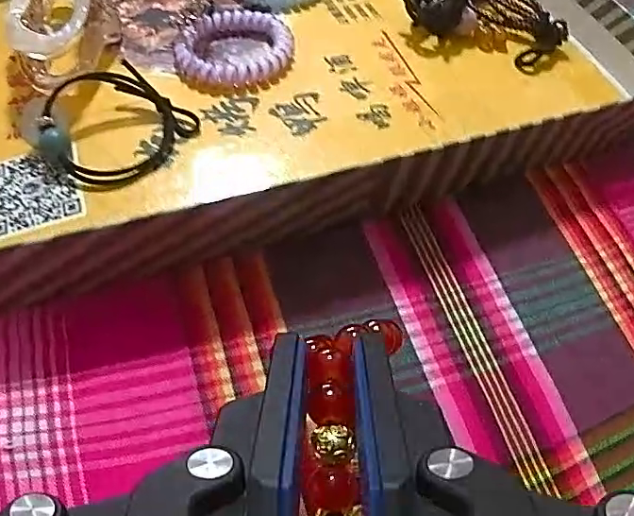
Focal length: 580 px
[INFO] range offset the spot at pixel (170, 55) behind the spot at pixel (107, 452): 3.6 inches
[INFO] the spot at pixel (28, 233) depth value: 7.4 inches
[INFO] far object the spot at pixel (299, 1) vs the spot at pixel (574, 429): the spot at pixel (299, 1)
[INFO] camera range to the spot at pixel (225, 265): 7.6 inches
